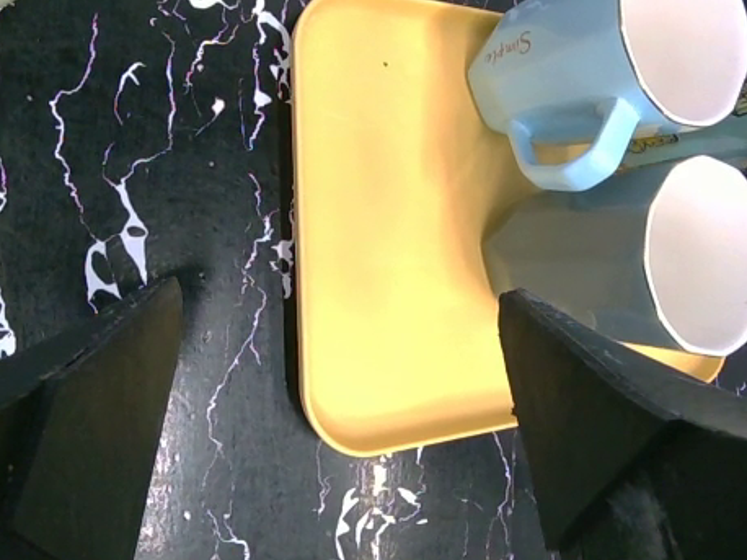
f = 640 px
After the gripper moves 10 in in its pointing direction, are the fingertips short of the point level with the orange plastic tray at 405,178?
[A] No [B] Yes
[A]
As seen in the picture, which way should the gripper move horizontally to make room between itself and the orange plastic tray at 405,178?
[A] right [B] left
[B]
